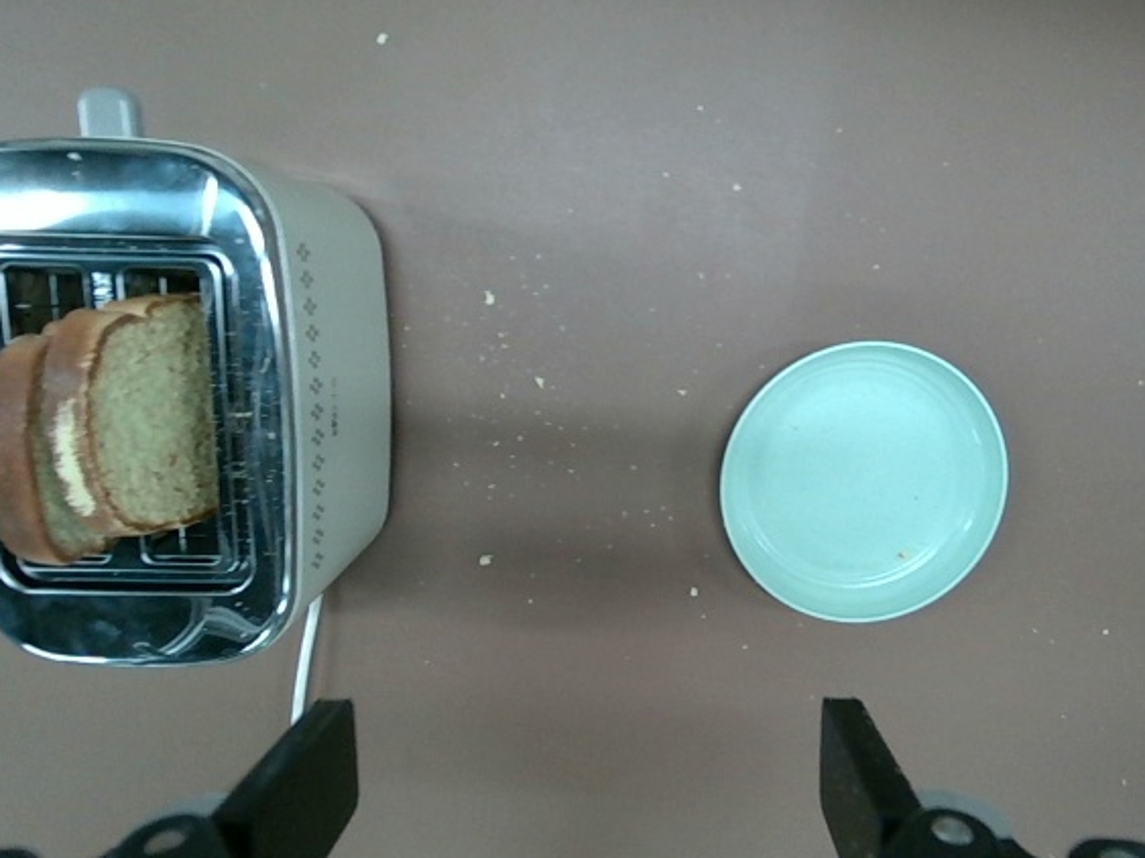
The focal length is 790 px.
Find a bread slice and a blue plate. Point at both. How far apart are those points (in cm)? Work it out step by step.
Bread slice: pixel (35, 521), depth ≈ 32.4 cm
Blue plate: pixel (867, 464), depth ≈ 55.3 cm
Difference across the image ≈ 41.0 cm
Depth difference = 55.3 − 32.4 = 22.9 cm
Distance = √(difference across the image² + depth difference²) = √(41.0² + 22.9²) = 47.0 cm
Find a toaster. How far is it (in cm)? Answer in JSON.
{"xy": [98, 216], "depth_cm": 34.3}
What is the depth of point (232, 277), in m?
0.352
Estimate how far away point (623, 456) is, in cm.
55.4
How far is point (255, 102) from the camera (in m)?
0.507
